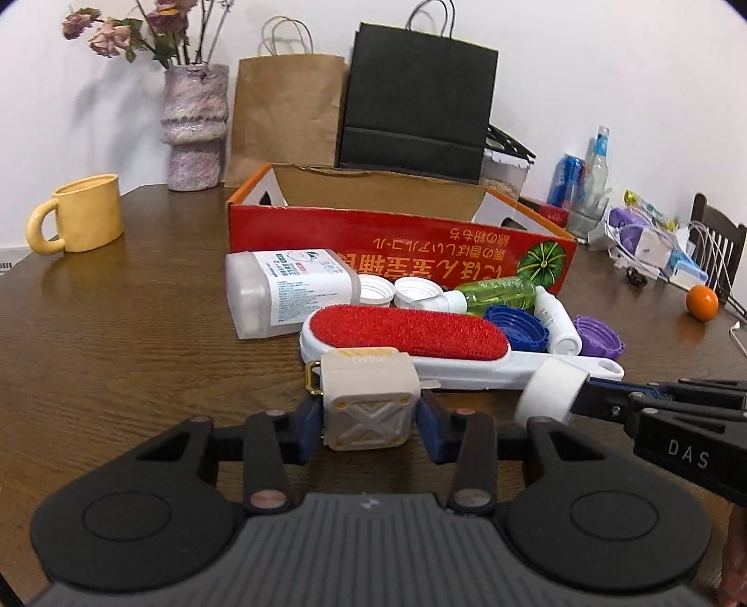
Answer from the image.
| cube position in the image | [369, 405] |
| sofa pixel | no sofa in this image |
